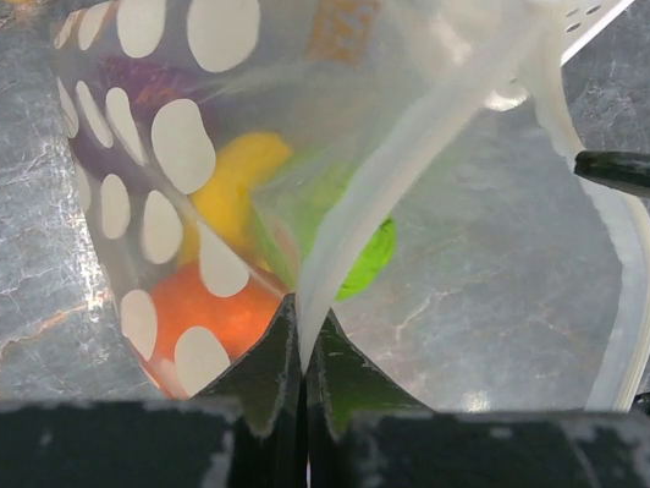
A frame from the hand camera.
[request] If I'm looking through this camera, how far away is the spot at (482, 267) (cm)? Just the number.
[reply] 40.2
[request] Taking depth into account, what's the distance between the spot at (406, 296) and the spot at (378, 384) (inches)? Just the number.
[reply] 12.2
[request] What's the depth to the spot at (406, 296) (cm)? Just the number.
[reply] 39.0
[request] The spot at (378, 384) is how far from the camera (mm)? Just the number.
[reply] 85
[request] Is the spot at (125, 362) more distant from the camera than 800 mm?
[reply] no
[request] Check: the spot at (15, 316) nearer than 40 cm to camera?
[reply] yes
